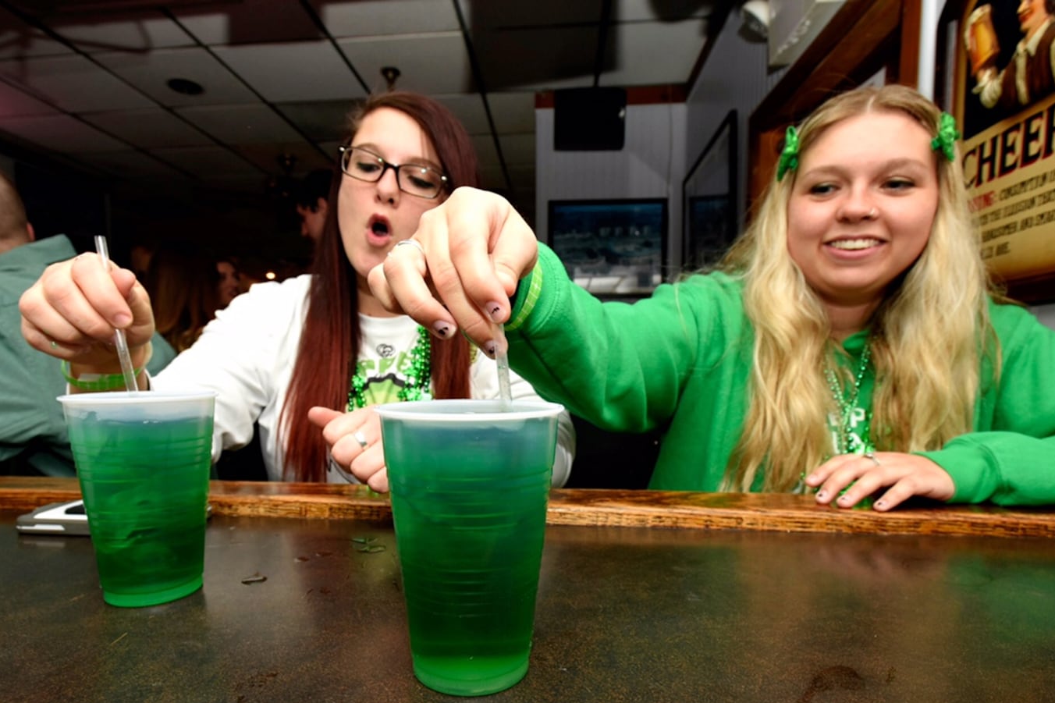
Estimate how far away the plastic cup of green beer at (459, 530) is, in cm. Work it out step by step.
Opposite edges: (470, 399), (470, 697)
Physical size ≈ 18.0 cm
Size in pixels = 697 - 399 = 298 px
Focal length ≈ 630 px
Distance from the camera = focal length × physical size / size in pixels = 630 × 18.0 / 298 = 38.1 cm
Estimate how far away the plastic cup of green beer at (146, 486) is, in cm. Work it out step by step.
Opposite edges: (137, 392), (137, 608)
Physical size ≈ 17.4 cm
Size in pixels = 608 - 392 = 216 px
Distance from the camera = focal length × physical size / size in pixels = 630 × 17.4 / 216 = 50.8 cm
